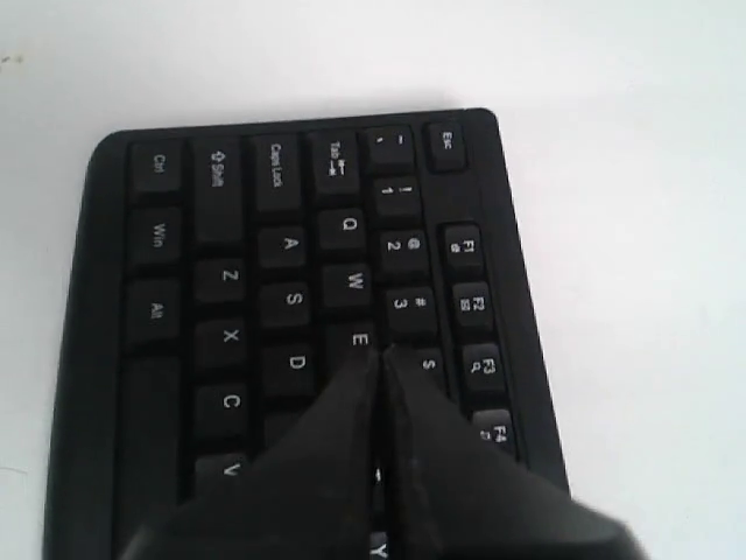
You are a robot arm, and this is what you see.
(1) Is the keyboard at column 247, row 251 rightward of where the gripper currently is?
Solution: nope
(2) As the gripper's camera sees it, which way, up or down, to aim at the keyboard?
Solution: Up, toward the keyboard.
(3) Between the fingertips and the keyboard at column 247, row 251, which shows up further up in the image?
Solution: In the image, the keyboard at column 247, row 251 appears further up.
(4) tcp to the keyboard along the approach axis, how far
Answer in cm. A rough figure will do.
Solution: I'd say 7 cm.
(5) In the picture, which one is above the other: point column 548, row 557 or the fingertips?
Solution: The fingertips appear above point column 548, row 557 in the picture.
